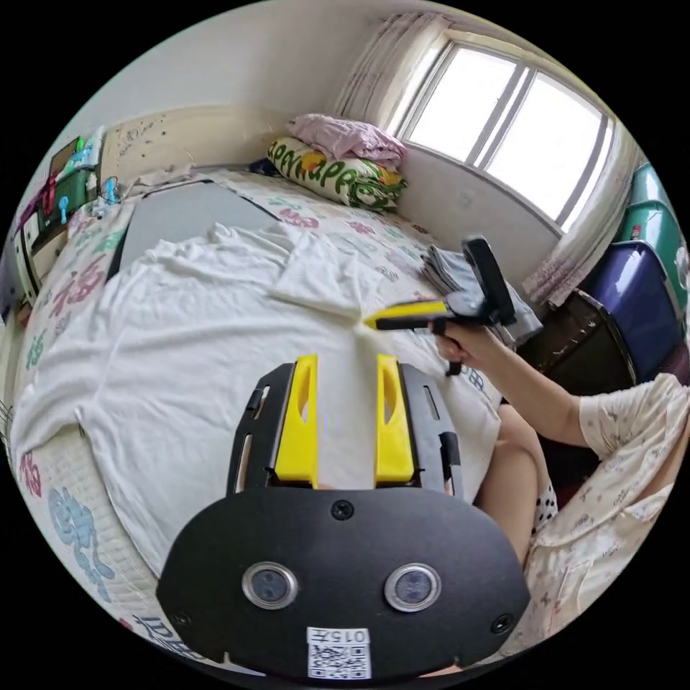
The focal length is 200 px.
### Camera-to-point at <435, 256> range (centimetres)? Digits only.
67.1

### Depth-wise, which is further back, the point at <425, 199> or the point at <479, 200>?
point at <425, 199>

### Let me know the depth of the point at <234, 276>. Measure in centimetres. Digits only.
35.6

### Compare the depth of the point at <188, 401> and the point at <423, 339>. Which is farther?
point at <423, 339>

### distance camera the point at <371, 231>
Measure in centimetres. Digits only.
88.5

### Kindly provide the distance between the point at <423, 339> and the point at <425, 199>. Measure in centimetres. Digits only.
150.0

